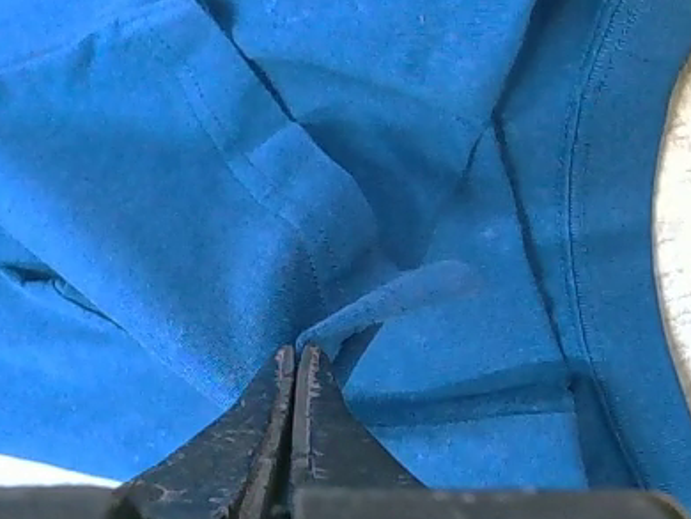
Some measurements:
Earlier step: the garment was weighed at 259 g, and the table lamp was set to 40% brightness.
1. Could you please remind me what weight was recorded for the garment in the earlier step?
The garment's recorded weight was 259 g.
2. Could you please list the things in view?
Blue fabric, dark gripper jaws, pale surface
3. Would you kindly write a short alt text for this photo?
A gripper's closed jaws meet a raised fold in a piece of rumpled, stitched cloth.
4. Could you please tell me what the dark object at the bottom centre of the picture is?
It is the gripper, with its two worn, pointed jaws held together.
5. Roughly how far is the spot at (153, 82) from the blue fabric at (275, 178) in the actual scene? In meters, please.
0.056
6. Tell me the distance from the camera to the blue fabric at (275, 178). In meters, please.
0.218
